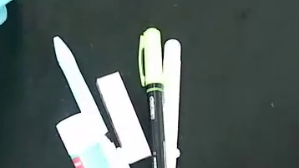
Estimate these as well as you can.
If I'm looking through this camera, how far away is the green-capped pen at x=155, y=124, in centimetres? The camera is 26.5 centimetres from the green-capped pen at x=155, y=124.
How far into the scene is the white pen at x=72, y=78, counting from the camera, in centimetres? The depth is 27.0 centimetres.
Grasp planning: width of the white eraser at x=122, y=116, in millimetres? Approximately 18 millimetres.
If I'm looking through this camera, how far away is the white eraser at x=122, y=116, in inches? That's 10.5 inches.
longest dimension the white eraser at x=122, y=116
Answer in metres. Probably 0.065 metres.
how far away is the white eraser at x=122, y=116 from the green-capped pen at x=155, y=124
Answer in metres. Approximately 0.024 metres.
